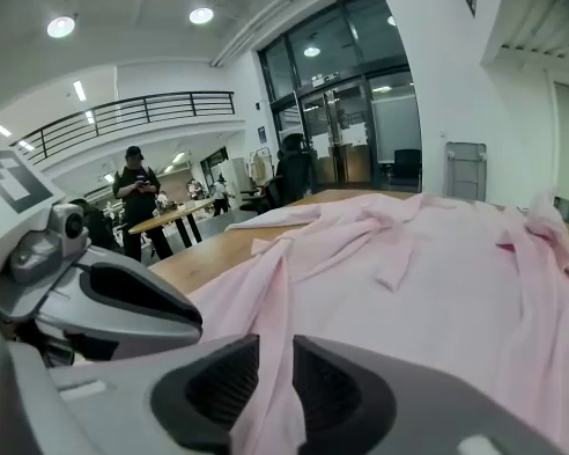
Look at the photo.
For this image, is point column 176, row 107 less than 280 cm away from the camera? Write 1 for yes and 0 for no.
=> 0
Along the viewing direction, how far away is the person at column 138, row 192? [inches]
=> About 65.0 in.
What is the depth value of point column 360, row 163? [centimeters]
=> About 368.1 cm.
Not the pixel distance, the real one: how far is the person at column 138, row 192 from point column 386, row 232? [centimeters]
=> About 235.5 cm.
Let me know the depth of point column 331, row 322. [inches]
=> About 6.0 in.
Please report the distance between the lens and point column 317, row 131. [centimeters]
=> About 404.6 cm.
